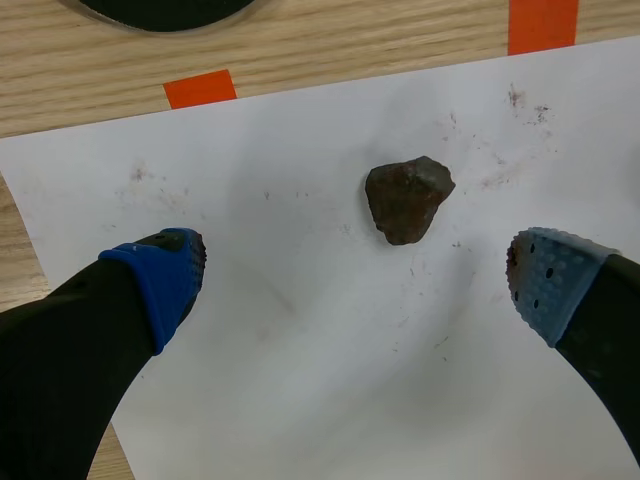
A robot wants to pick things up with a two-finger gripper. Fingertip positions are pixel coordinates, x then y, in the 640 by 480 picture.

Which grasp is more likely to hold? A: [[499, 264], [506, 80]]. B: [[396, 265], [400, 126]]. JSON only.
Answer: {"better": "B", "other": "misses"}

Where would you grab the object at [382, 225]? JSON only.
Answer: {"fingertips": [[400, 292], [416, 87]]}

